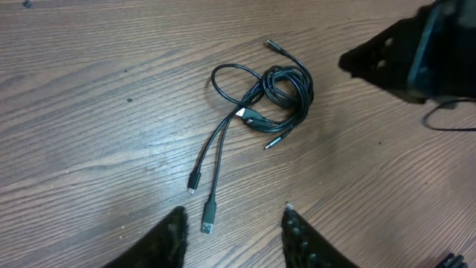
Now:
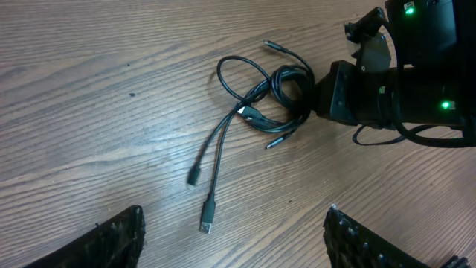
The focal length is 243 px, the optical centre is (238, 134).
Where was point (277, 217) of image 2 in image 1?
[274, 217]
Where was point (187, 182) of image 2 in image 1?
[187, 186]
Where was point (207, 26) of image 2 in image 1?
[202, 32]
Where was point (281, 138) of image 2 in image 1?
[279, 138]
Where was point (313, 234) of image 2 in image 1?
hidden
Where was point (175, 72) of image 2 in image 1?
[172, 77]
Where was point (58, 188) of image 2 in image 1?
[57, 193]
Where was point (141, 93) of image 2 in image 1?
[138, 98]
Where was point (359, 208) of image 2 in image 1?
[355, 207]
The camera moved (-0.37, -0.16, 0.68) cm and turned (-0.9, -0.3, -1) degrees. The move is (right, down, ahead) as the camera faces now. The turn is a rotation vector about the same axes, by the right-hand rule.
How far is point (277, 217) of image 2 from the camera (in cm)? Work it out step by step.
Match in image 1: (274, 217)
Lens distortion: small
Without the rotation = (274, 217) rotated by (0.9, 0.3, 1) degrees = (274, 213)
Disparity in y = 213 - 217 = -4 px, too small to triangulate
Estimated depth ≈ 34.0 cm
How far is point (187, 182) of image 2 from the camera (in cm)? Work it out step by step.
Match in image 1: (187, 186)
Lens distortion: small
Without the rotation = (187, 186) rotated by (0.9, 0.3, 1) degrees = (188, 181)
Disparity in x = 188 - 187 = 1 px, too small to triangulate
Estimated depth ≈ 30.5 cm
